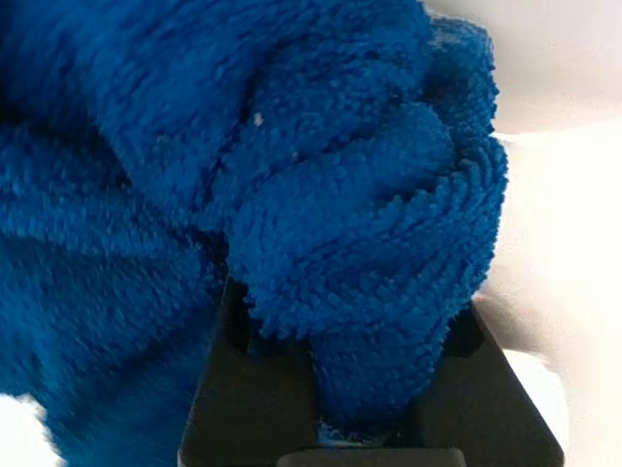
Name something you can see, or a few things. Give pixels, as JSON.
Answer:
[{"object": "blue towel", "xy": [214, 116]}]

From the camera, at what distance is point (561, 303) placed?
0.552 ft

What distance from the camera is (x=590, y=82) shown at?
0.534 feet

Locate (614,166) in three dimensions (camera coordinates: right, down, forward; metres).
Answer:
(0.089, -0.020, 0.164)

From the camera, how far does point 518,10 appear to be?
0.519 feet

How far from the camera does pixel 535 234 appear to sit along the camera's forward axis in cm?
16.8

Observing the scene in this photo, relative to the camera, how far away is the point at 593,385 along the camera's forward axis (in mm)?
169

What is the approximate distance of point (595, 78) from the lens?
162mm

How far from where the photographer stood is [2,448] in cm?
16.5

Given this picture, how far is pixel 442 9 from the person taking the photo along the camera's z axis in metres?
0.159
